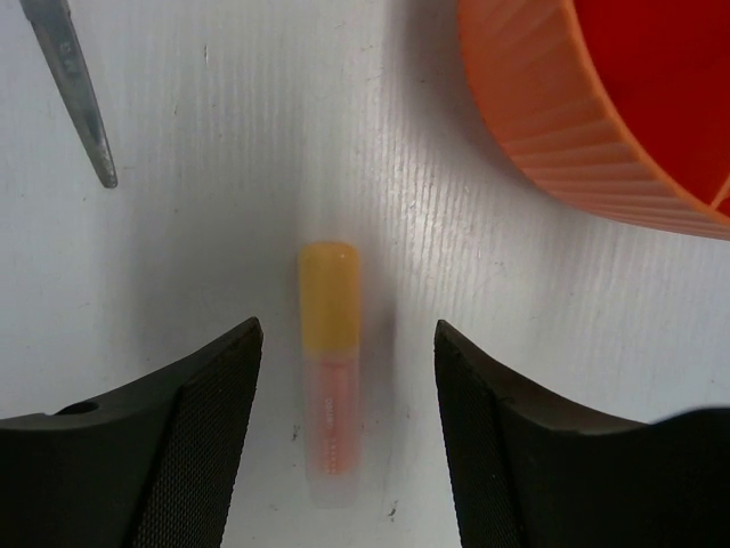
range to the marker seen at (x=330, y=378): 18.1 cm
range to the surface at (x=283, y=417): 19.9 cm
range to the surface at (x=226, y=430): 11.3 cm
range to the surface at (x=301, y=349): 19.3 cm
range to the surface at (x=496, y=443): 7.9 cm
